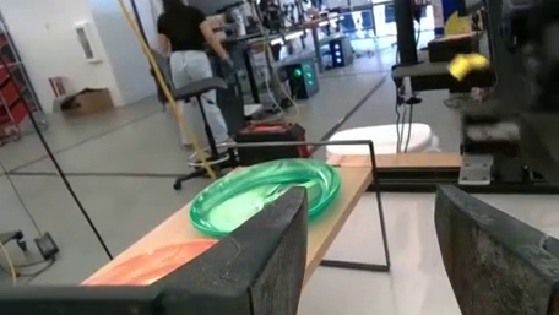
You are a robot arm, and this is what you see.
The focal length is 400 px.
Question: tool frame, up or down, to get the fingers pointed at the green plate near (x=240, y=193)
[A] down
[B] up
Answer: A

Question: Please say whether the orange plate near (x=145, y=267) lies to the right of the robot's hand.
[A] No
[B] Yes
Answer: A

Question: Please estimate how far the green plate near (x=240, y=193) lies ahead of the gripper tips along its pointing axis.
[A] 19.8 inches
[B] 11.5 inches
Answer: B

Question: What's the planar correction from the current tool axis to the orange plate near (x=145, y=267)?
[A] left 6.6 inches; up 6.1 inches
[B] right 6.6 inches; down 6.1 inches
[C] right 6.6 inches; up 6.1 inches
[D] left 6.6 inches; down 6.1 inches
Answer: D

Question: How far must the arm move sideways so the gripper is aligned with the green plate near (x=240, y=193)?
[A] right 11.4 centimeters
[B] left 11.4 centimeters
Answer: B

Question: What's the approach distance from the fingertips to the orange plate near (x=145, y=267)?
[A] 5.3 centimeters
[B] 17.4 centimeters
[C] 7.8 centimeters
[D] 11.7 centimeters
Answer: B

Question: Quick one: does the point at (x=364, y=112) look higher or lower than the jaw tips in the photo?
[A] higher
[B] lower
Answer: A

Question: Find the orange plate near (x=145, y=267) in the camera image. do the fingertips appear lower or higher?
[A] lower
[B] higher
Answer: B

